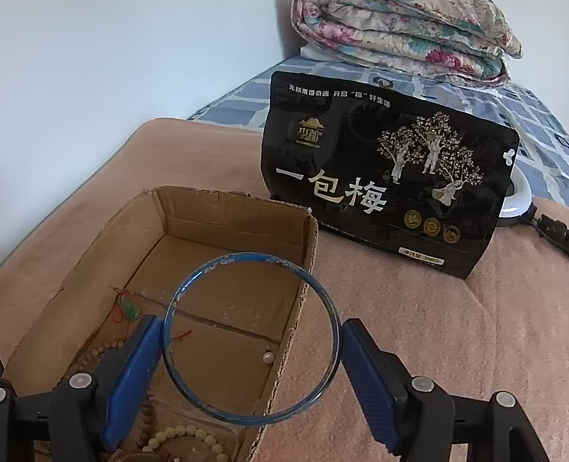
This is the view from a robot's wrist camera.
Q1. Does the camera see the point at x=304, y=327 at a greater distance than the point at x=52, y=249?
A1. Nope.

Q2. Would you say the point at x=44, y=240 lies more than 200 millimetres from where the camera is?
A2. Yep.

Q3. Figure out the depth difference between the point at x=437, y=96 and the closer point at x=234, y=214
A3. The point at x=437, y=96 is farther by 425 millimetres.

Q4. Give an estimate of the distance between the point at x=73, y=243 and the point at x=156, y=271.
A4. My estimate is 134 millimetres.

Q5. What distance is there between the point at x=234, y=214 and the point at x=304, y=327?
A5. That's roughly 115 millimetres.

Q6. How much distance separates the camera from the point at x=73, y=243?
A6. Approximately 309 millimetres.

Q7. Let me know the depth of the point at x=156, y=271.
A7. 276 millimetres, roughly.

